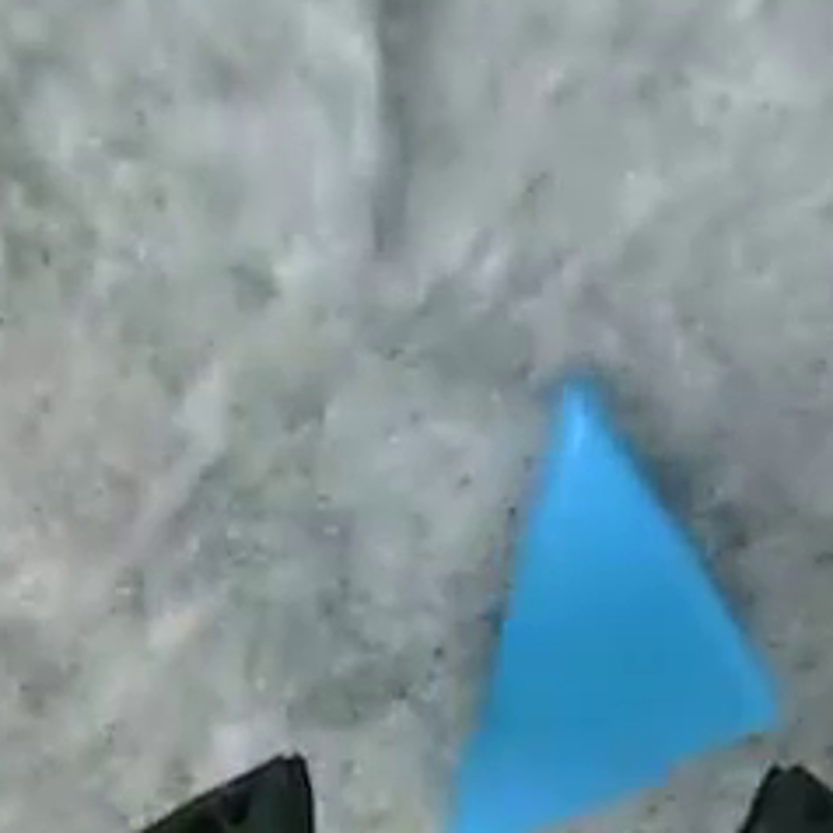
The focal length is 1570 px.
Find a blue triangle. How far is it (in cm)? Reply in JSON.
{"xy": [603, 649], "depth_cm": 13.7}
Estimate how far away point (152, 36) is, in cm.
11.8
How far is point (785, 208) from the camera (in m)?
0.123
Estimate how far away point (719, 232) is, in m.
0.124
